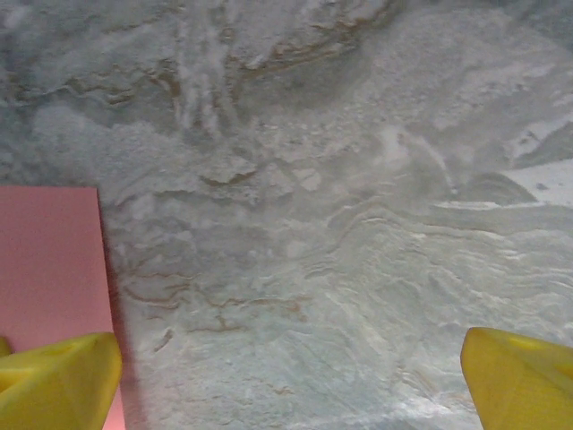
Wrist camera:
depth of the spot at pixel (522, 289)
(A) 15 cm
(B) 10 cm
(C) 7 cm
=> (A)
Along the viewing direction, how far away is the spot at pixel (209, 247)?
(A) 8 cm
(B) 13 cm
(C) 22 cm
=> (C)
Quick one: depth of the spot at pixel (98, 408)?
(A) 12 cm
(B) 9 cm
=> (B)
